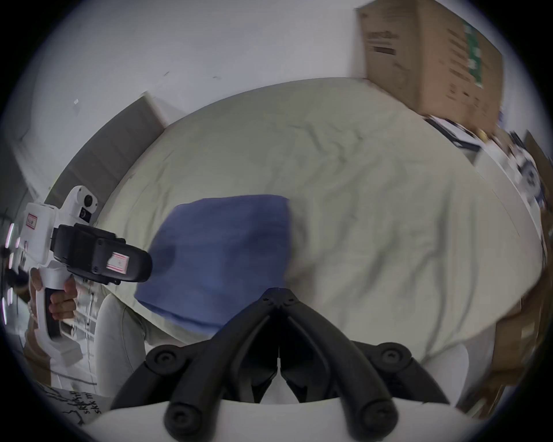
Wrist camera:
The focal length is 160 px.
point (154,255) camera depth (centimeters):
22
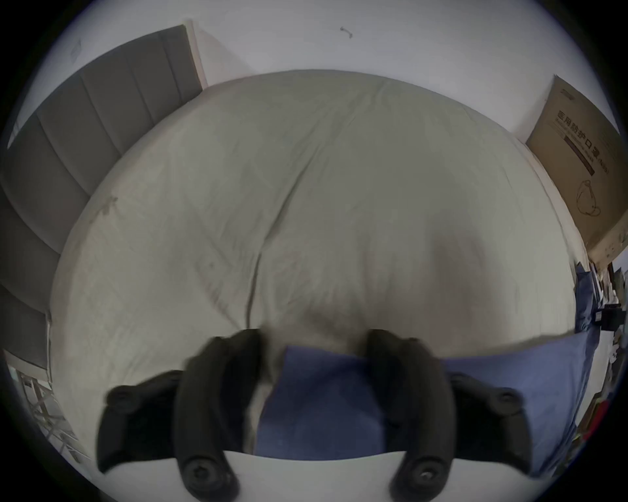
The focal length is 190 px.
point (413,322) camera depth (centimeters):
9
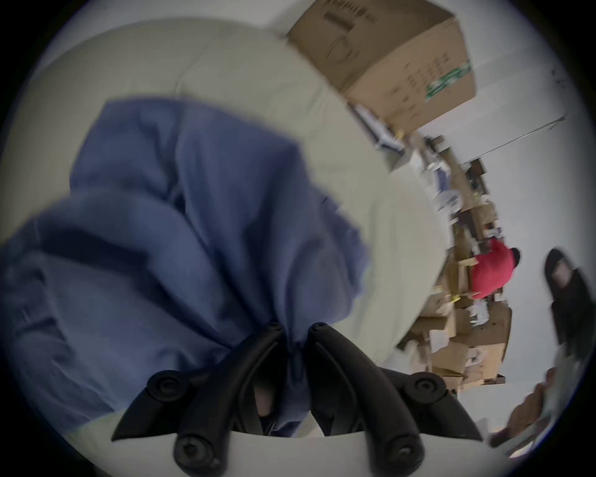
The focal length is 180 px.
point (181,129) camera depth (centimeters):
11
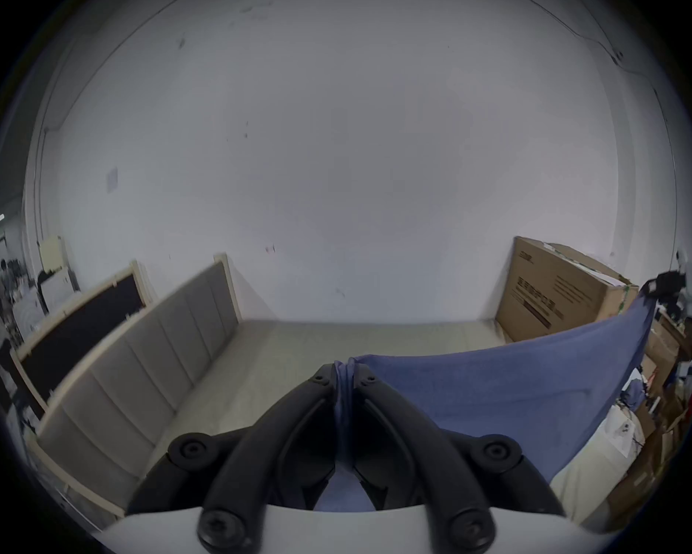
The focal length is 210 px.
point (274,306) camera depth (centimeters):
108
